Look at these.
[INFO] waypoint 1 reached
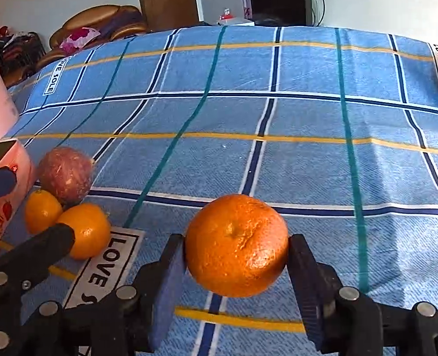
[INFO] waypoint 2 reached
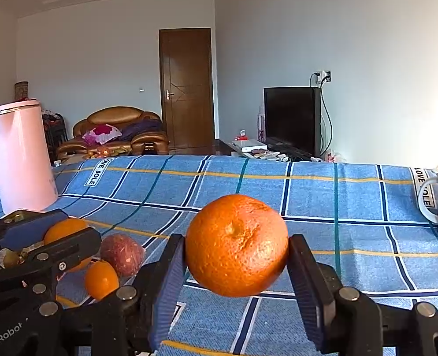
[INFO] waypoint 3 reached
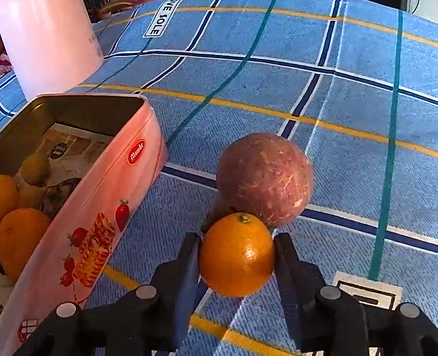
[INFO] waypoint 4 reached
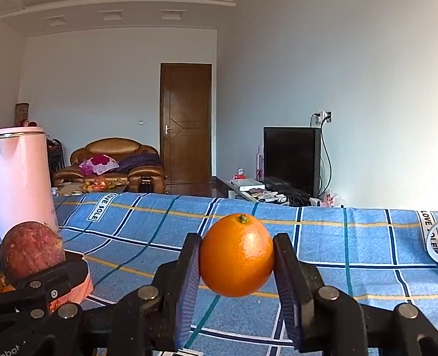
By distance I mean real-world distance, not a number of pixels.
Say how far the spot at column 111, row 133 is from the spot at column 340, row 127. 357.6 centimetres
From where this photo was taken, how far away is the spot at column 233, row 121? 367.0 centimetres
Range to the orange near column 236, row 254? 10.2 centimetres
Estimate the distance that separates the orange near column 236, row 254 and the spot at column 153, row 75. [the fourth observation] 453.8 centimetres
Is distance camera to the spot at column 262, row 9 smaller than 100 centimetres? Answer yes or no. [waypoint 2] No
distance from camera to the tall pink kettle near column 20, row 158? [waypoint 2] 41.3 centimetres
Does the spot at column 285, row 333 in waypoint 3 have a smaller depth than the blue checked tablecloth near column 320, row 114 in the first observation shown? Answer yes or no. Yes
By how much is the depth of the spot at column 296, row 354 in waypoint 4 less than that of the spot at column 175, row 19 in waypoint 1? 357.3 centimetres
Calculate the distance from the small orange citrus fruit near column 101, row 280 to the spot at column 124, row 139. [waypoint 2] 343.5 centimetres
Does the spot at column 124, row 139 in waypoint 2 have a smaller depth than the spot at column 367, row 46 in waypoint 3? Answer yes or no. No
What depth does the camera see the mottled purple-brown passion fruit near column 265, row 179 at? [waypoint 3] 11.1 centimetres
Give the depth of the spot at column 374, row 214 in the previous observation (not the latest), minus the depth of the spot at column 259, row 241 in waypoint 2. 3.4 centimetres
